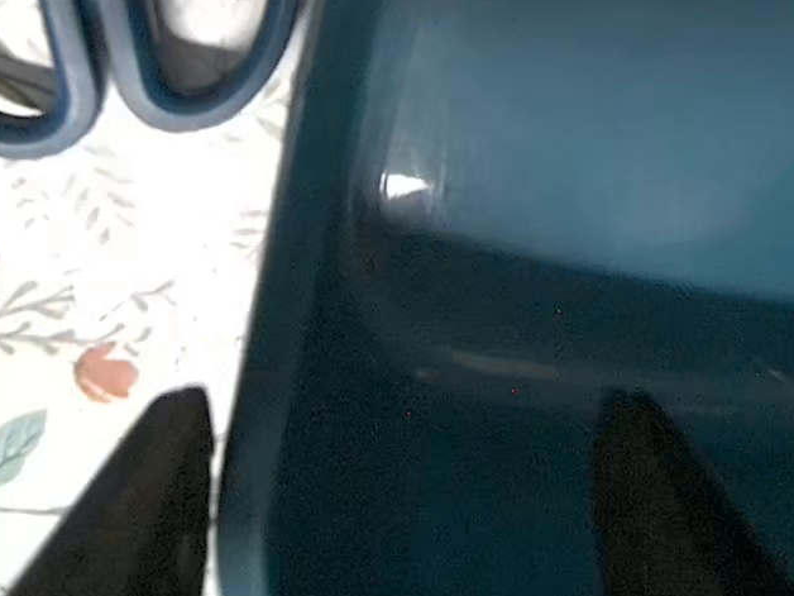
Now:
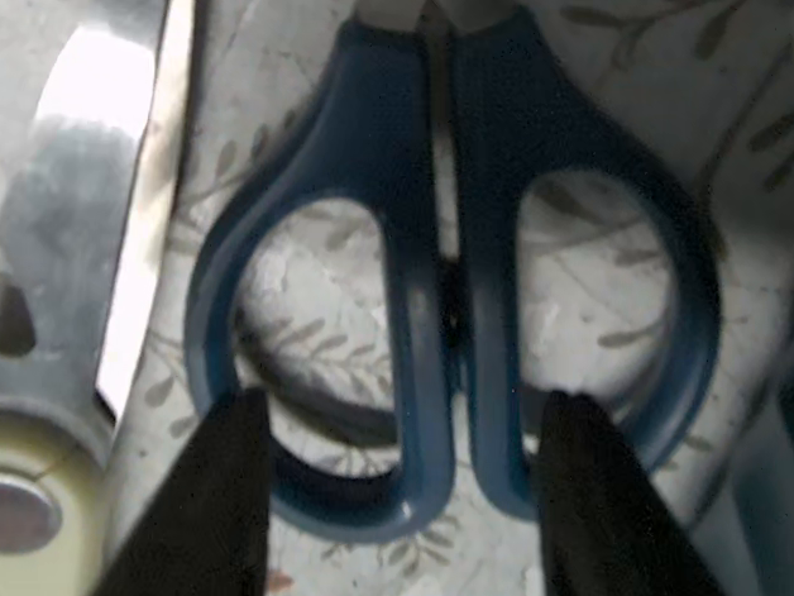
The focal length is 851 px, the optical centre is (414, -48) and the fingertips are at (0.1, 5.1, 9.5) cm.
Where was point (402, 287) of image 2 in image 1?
out of view
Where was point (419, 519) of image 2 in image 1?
[79, 137]
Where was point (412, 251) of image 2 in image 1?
out of view
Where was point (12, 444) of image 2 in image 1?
out of view
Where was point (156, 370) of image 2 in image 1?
out of view
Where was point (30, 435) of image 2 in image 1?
out of view
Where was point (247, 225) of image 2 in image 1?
out of view
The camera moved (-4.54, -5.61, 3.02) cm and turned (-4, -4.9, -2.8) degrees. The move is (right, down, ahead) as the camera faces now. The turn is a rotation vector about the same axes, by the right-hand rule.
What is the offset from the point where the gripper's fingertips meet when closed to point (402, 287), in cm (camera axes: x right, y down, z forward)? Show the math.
Match in image 1: out of view, so can't triangulate
Depth by eye ≈ 10.4 cm
Right of the camera ≈ -0.1 cm
Down from the camera ≈ 3.8 cm
From the fingertips = (right, down, depth) - fingertips = (-0.1, 3.8, 10.4) - (0.1, 5.1, 9.5) = (-0.2, -1.3, 0.9) cm
Between the fingers? maybe
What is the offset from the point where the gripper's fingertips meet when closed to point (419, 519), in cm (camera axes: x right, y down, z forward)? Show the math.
Match in image 1: (79, 137)
Lens distortion: small
With the camera's turn undone = (79, 137) rotated by (4, 4.9, 2.8) degrees = (157, 57)
Disparity in y = 57 - 519 = -462 px
Pixels from centre = 57 - (-48) = 105 px
Depth = (focal length · move down - pixels from centre · move ahead) / disparity = (851 · (-5.61) - 105 · 3.02) / (-462) = (-4774.11 - 317.1) / (-462) = -5091.21 / (-462) = 11.0 cm
Right of the camera ≈ 0.1 cm
Down from the camera ≈ 6.8 cm
From the fingertips = (right, down, depth) - fingertips = (0.1, 6.8, 11.0) - (0.1, 5.1, 9.5) = (0.0, 1.7, 1.5) cm
Between the fingers? no
